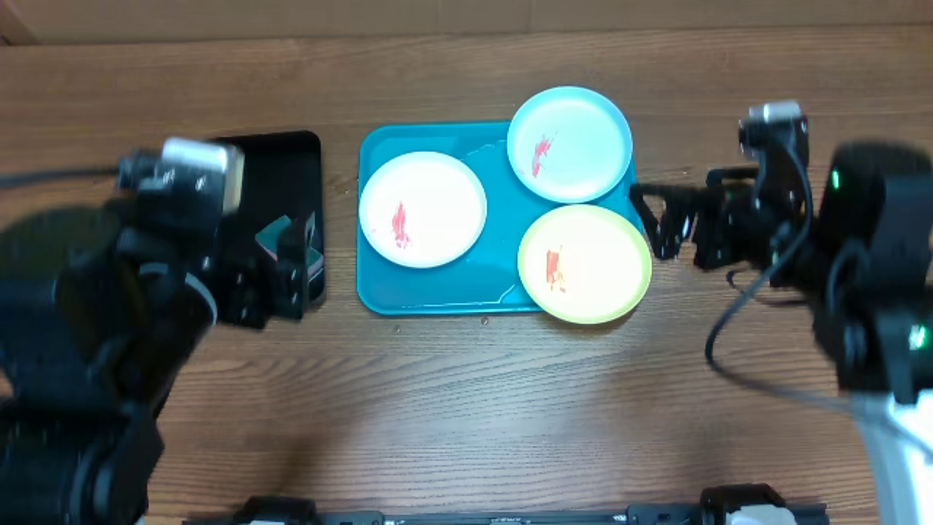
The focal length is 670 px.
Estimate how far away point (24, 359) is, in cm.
32.0
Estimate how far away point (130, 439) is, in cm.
32.8
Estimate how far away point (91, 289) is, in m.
0.32
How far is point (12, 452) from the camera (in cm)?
30.3
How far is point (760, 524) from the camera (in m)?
0.64
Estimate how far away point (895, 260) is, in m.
0.43
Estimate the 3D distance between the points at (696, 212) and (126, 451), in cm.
42.8
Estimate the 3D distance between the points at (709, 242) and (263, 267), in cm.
34.1
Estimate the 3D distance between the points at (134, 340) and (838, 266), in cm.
46.0
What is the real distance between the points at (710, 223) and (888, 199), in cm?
13.4
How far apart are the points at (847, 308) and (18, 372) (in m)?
0.48
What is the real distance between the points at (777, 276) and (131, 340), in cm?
45.2
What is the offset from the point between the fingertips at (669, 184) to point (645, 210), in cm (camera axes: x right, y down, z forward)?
-3.3, 2.7, -3.7
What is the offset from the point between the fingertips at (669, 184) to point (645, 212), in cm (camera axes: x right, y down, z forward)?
-3.3, 2.9, -3.8
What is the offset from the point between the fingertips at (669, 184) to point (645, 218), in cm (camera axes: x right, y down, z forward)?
-3.4, 3.4, -4.2
